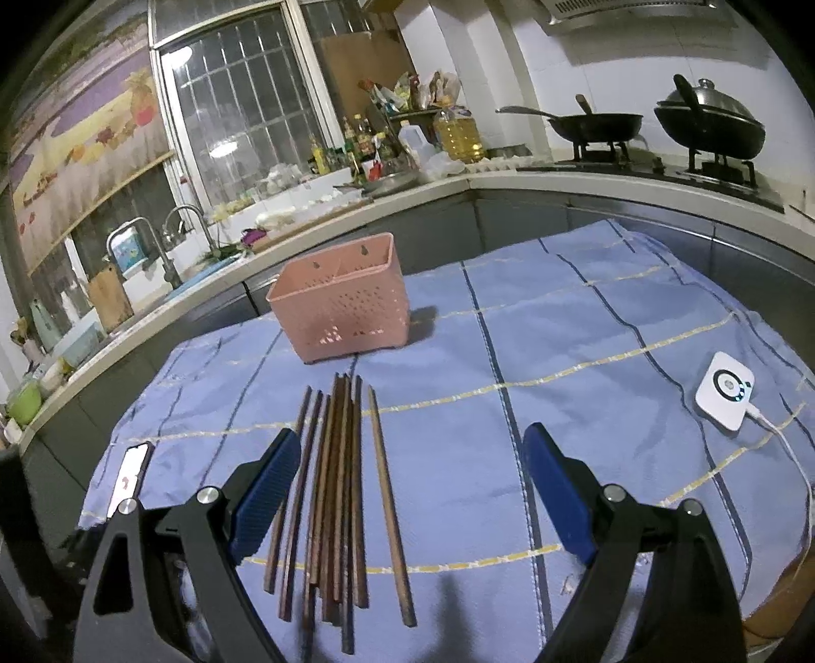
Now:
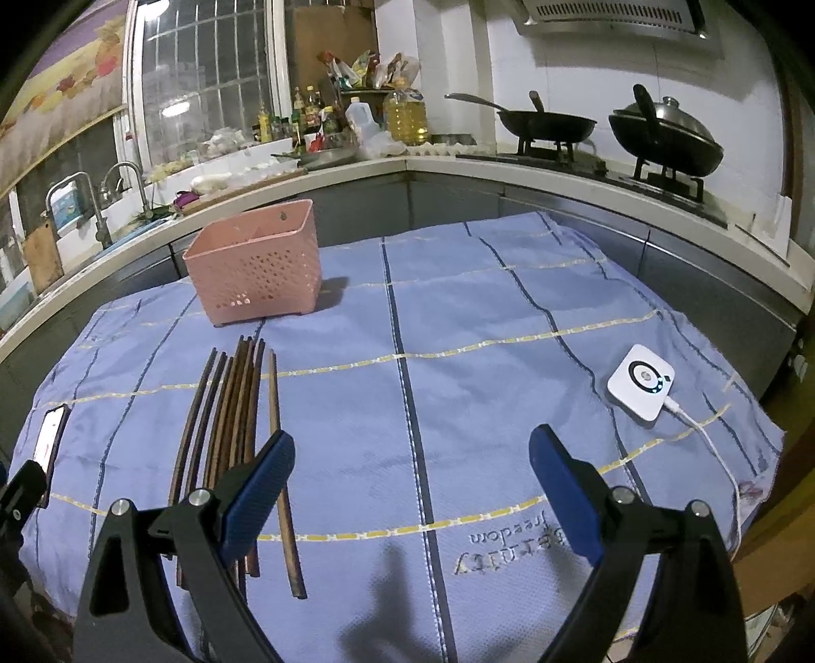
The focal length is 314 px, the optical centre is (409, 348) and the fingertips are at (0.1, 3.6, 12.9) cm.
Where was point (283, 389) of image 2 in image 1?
[386, 425]
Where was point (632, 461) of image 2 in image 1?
[720, 473]
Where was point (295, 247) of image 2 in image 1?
[384, 283]
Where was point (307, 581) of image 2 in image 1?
[417, 610]
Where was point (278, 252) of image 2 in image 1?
[367, 289]
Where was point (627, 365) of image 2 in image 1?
[711, 375]
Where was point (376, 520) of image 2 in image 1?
[488, 548]
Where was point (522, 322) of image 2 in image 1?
[612, 340]
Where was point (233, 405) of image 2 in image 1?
[335, 443]
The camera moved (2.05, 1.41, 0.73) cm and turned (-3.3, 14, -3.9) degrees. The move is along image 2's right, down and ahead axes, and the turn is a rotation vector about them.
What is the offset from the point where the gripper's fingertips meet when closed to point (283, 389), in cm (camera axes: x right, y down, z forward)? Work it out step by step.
Same point in image 1: (386, 425)
Lens distortion: too large to triangulate
Estimated depth ≈ 26.8 cm
Right of the camera ≈ -11.6 cm
Down from the camera ≈ 3.7 cm
From the fingertips = (right, down, depth) − fingertips = (-11.6, 3.7, 26.8) − (0.1, 3.6, 12.9) = (-11.7, 0.1, 13.9) cm
If I closed now, would that point be between the fingertips? no
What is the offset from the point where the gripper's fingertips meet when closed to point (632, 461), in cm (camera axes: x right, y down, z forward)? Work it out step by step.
Same point in image 1: (720, 473)
Lens distortion: too large to triangulate
Estimated depth ≈ 18.3 cm
Right of the camera ≈ 17.0 cm
Down from the camera ≈ 8.6 cm
From the fingertips = (right, down, depth) − fingertips = (17.0, 8.6, 18.3) − (0.1, 3.6, 12.9) = (16.9, 5.0, 5.4) cm
If I closed now, would that point be between the fingertips? no
